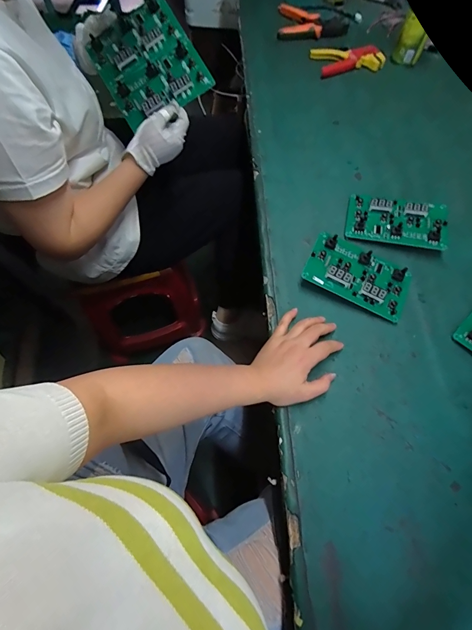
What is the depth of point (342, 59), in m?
0.785
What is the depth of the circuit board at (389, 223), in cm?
58.4
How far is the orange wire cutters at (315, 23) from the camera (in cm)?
85.6
